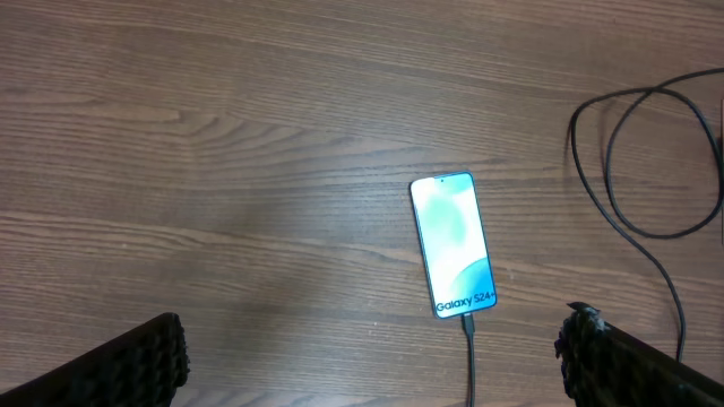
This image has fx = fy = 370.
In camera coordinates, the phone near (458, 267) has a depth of 41 cm.
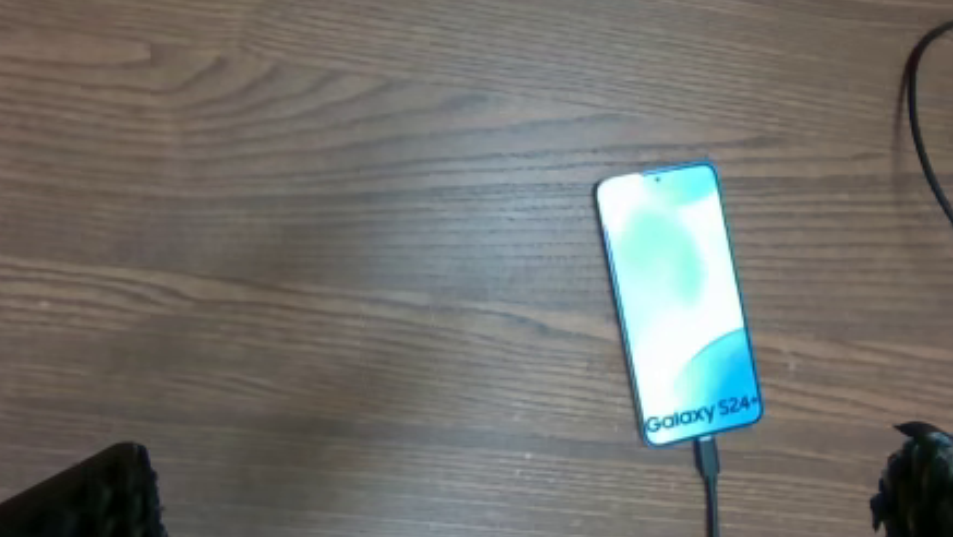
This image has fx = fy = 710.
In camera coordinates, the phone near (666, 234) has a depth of 41 cm.
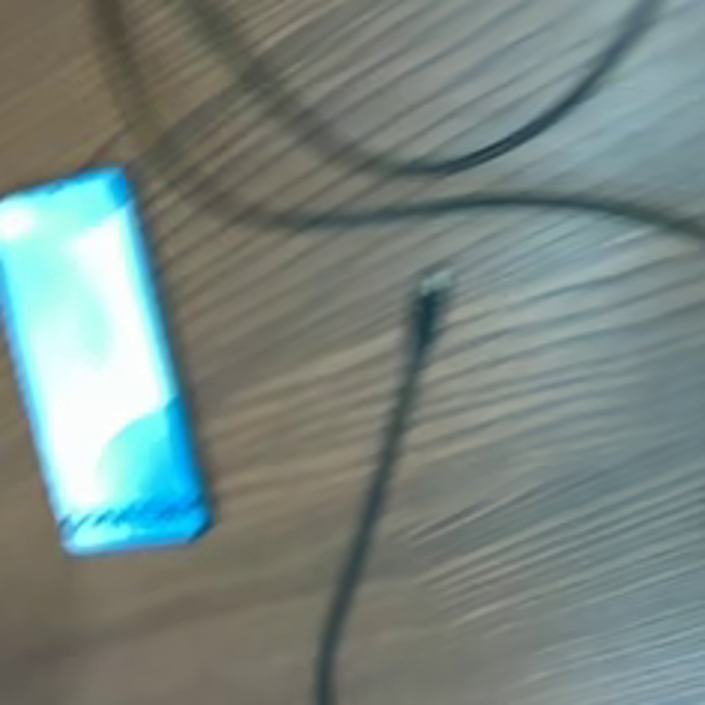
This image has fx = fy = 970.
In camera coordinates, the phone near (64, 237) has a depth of 41 cm.
